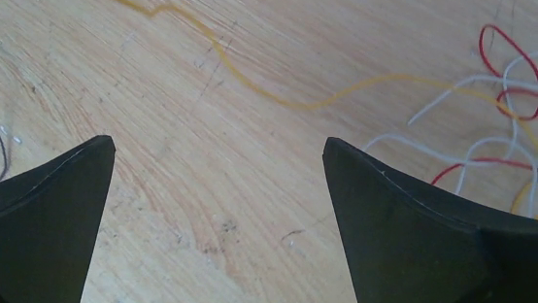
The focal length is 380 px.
Prompt: Does the direction the gripper faces take it within 30 mm of the long stretch located at (158,10)?
a: No b: Yes
Response: a: No

Prompt: How far forward until the jaws are level with the long stretch located at (158,10)?
a: 450 mm b: 278 mm c: 107 mm d: 172 mm
Response: d: 172 mm

